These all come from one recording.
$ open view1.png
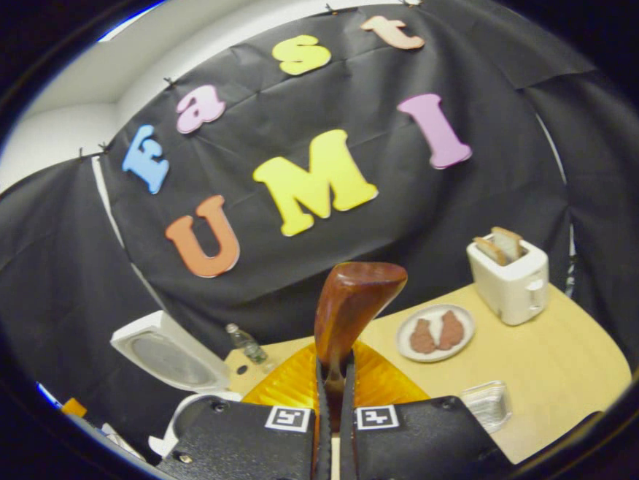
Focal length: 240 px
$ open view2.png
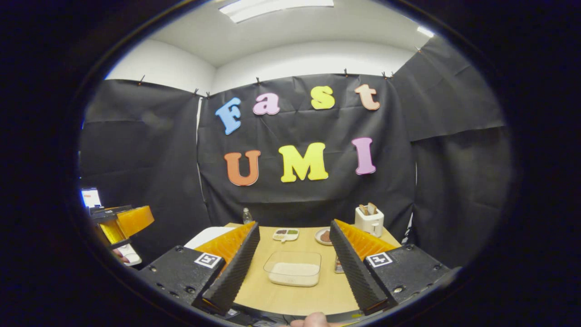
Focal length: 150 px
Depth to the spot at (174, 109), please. 91.1 cm
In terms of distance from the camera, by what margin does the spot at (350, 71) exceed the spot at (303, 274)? 64.5 cm
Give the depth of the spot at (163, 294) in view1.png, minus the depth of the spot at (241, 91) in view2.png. -29.6 cm
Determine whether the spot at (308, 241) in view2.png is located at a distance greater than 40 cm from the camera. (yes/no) yes
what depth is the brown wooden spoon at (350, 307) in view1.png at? 8.9 cm
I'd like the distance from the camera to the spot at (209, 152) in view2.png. 113.2 cm
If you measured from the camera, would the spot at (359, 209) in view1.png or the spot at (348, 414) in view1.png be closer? the spot at (348, 414) in view1.png
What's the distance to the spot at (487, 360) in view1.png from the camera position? 32.3 cm
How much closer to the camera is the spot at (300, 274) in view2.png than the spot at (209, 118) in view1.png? 29.8 cm
